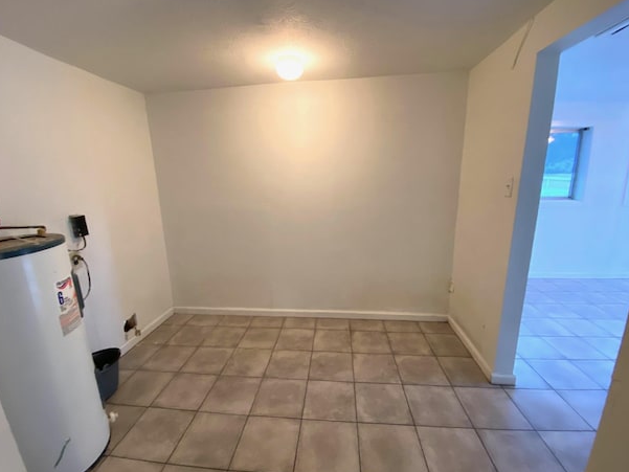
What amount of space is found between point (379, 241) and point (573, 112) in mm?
3194

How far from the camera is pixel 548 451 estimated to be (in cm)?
148

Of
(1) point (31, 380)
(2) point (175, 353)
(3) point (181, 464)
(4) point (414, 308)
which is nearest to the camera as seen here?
(1) point (31, 380)

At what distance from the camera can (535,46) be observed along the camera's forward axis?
150 cm

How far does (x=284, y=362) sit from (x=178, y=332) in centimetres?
118

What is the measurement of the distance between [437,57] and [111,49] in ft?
7.17

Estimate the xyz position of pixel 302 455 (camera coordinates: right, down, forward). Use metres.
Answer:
(-0.06, 1.16, 1.48)

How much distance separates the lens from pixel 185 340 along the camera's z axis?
2.55 m

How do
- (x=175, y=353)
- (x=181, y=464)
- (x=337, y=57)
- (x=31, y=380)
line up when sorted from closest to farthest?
1. (x=31, y=380)
2. (x=181, y=464)
3. (x=337, y=57)
4. (x=175, y=353)

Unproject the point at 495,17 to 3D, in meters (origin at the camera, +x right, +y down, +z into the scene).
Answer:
(0.97, -1.18, 1.48)

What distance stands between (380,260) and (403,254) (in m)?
0.22

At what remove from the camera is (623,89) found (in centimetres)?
313

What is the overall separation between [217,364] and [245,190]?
1.54m

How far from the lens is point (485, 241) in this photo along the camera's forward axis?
2.06 metres

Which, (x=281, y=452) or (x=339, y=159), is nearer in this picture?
(x=281, y=452)

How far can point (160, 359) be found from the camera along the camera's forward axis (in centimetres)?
229

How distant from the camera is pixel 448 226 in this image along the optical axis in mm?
2590

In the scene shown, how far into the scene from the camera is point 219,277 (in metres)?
2.93

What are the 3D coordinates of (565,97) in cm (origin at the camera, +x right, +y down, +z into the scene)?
(311, -172, 344)

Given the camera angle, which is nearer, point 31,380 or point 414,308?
point 31,380

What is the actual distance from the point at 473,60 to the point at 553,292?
2974 millimetres

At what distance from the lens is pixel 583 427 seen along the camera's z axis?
161 cm

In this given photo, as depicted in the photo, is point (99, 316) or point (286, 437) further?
point (99, 316)
